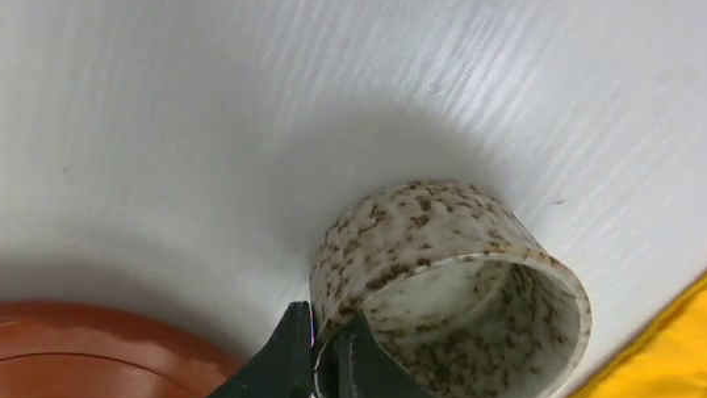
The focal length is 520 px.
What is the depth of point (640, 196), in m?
0.15
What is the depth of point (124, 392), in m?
0.18
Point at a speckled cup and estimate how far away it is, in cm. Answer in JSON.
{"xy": [480, 314], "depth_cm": 16.3}
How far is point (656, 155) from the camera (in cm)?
14.2
